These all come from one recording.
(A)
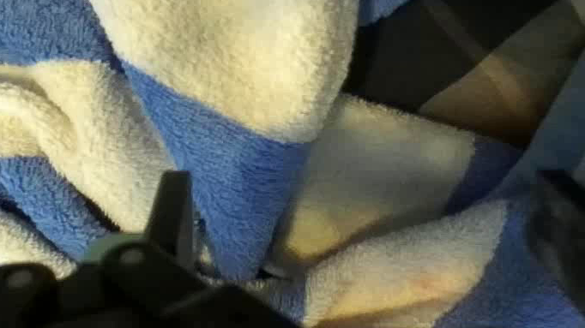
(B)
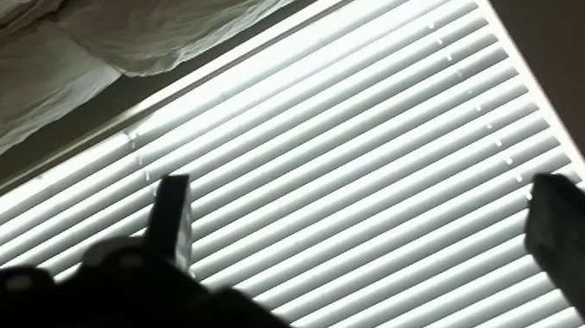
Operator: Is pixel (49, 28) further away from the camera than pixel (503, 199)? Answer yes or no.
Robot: No.
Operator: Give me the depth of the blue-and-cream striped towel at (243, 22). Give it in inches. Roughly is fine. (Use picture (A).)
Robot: 9 inches.
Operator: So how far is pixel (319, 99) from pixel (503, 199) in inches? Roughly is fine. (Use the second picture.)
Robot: 18 inches.
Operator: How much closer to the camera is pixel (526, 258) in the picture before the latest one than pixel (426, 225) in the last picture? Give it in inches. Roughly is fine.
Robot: 46 inches.
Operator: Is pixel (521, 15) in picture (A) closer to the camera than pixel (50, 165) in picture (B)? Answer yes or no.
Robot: Yes.
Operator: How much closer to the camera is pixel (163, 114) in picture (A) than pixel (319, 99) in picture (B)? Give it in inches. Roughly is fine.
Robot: 47 inches.
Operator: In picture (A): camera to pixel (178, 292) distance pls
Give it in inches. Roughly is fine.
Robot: 4 inches.
